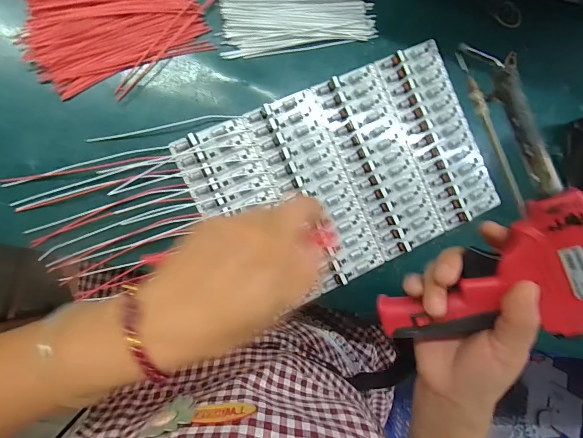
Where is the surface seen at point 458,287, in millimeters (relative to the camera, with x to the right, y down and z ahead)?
(121, 50, 240)

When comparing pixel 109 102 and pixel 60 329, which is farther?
pixel 109 102

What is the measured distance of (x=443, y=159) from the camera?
0.35 m

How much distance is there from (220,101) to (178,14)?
8.4 cm

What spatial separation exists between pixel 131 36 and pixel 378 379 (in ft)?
1.65

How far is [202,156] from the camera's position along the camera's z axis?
30.5 cm

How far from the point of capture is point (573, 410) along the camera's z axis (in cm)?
108.8

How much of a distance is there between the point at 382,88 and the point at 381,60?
1.13 inches

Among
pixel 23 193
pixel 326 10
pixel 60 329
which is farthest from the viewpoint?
pixel 326 10

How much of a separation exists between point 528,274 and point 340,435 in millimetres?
162

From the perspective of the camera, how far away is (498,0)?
0.38 m

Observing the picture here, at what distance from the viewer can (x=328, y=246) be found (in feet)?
1.07

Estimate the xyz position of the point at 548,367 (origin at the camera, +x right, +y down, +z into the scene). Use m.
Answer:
(0.910, 0.525, 1.169)

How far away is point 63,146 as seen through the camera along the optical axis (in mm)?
297

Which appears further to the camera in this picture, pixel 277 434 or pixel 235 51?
pixel 235 51

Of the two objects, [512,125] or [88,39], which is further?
[88,39]

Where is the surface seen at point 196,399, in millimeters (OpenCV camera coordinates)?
(-67, 127, 233)

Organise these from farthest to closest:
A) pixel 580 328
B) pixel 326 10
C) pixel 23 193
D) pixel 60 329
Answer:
pixel 326 10 > pixel 23 193 > pixel 580 328 > pixel 60 329

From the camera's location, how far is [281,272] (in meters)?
0.20

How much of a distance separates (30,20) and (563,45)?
22.81 inches

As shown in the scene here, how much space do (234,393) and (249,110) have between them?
0.25m

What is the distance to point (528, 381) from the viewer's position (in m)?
1.24

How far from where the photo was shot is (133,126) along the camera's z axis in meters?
0.31
